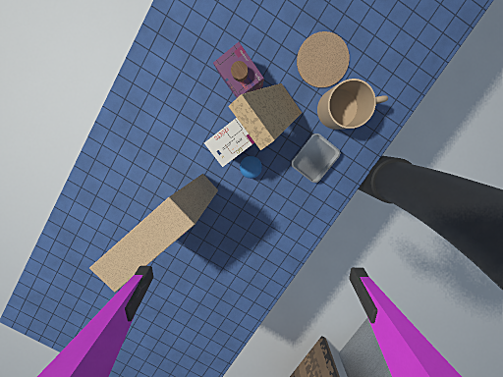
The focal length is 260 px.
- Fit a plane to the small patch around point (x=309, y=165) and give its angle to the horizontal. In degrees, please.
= 0
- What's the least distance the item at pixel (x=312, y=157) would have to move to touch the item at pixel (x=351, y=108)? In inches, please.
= 0.8
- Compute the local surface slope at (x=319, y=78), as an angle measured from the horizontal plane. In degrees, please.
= 0
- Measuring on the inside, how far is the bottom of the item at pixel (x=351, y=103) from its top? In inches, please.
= 2.8
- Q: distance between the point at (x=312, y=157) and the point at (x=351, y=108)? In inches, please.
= 4.5
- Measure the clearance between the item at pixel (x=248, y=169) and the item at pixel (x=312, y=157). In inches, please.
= 2.2
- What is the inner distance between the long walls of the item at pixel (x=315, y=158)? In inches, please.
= 2.4
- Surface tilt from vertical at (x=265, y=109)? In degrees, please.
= 23
